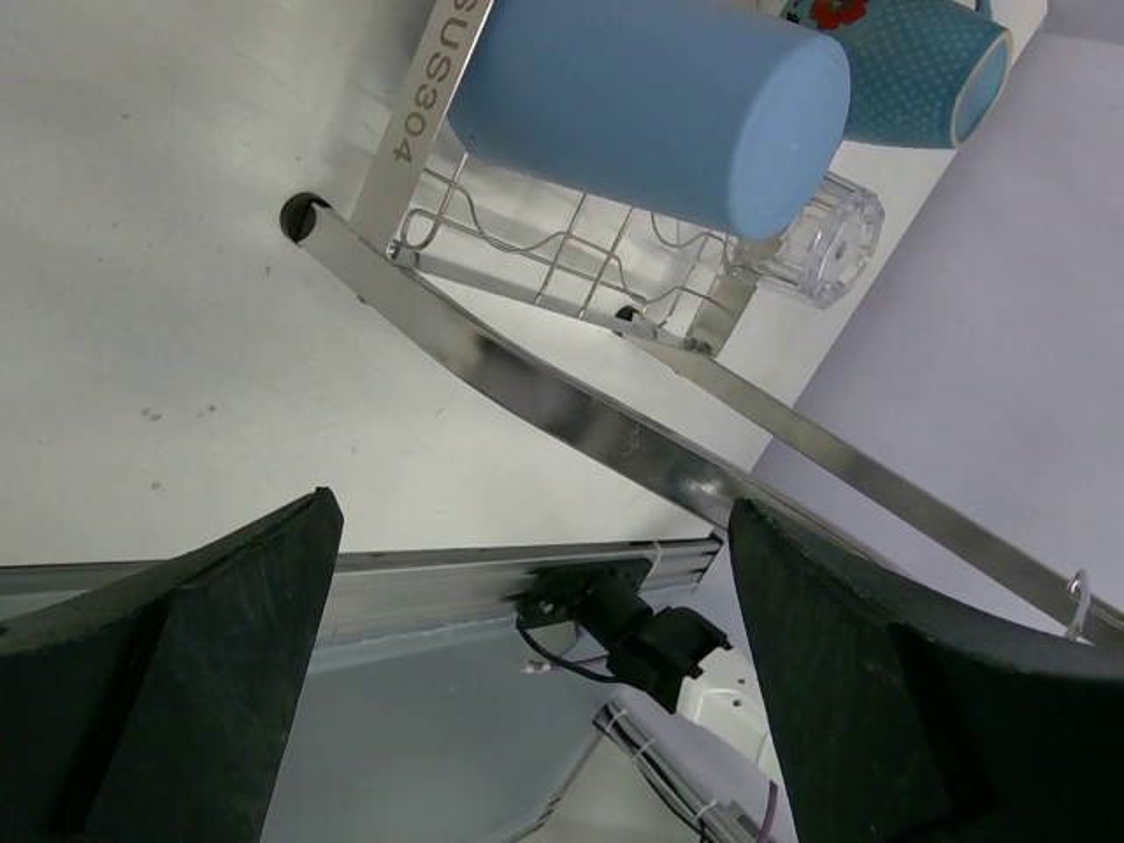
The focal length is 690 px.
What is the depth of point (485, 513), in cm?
52.9
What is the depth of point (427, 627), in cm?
55.8
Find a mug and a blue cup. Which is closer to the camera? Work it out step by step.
Mug: at (931, 60), depth ~ 33.0 cm
Blue cup: at (696, 113), depth ~ 19.7 cm
Depths: 19.7 < 33.0
Closer: blue cup
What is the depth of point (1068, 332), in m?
0.729
